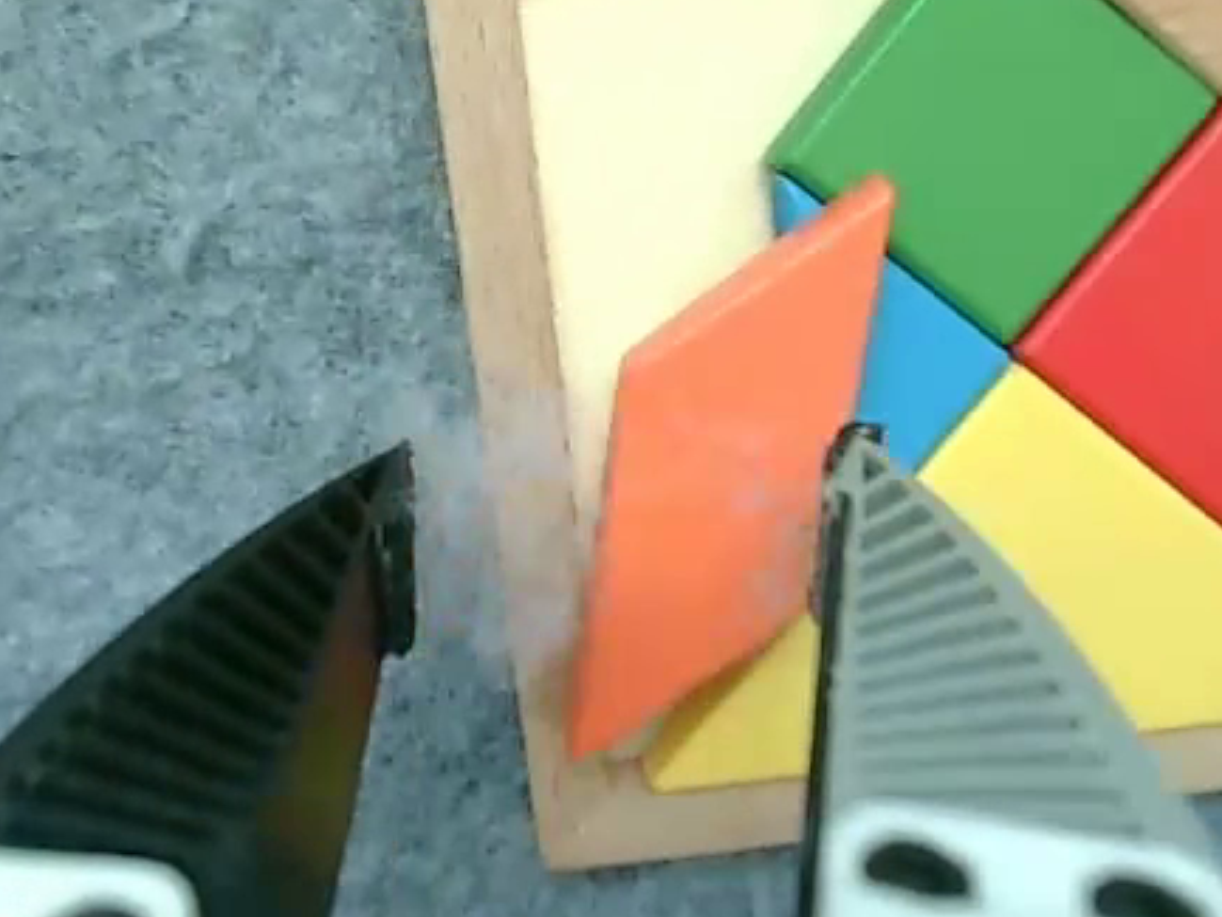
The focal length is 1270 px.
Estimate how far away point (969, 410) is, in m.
0.147
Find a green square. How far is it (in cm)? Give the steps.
Pixel: (1020, 108)
Endpoints: (866, 23), (1111, 223)
Size in pixels = √((1111 - 866)² + (223 - 23)²) = 316 px
Real size ≈ 3.5 cm
Depth = focal length × real size / size in pixels = 1270 × 3.5 / 316 = 14.1 cm
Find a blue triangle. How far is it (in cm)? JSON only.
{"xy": [929, 356], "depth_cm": 14.6}
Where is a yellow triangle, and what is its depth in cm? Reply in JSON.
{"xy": [1200, 639], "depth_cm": 15.3}
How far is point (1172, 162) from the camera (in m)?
0.142
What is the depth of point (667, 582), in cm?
14.7
